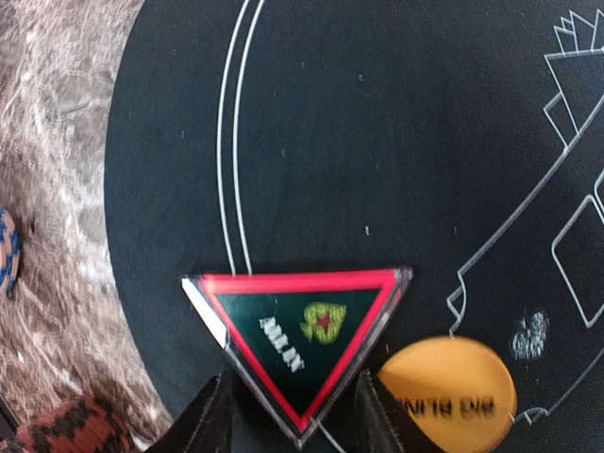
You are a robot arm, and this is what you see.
The estimated depth of pixel x=450, y=207 from the camera is 4 inches.
The z-distance from the camera to pixel x=274, y=246 is 4 inches.
The distance from the camera to pixel x=246, y=209 is 4 inches.
